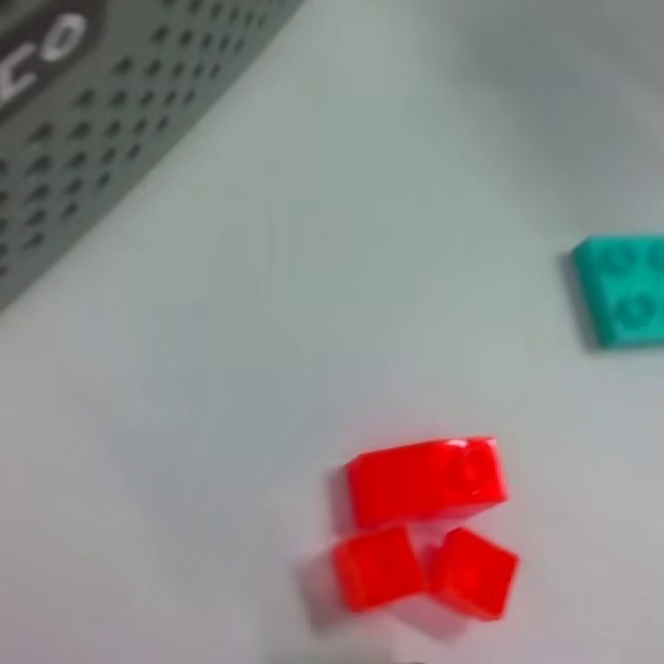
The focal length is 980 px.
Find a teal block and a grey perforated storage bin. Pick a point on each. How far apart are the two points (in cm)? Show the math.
Teal block: at (645, 300), depth ≈ 27.4 cm
Grey perforated storage bin: at (8, 50), depth ≈ 13.4 cm
Offset in the image plane ≈ 14.0 cm
Depth offset = 27.4 - 13.4 = 14.0 cm
Distance = √(offset in the image plane² + depth offset²) = √(14.0² + 14.0²) = 19.8 cm
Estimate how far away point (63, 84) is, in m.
0.157
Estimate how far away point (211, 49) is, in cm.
21.5
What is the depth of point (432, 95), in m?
0.296
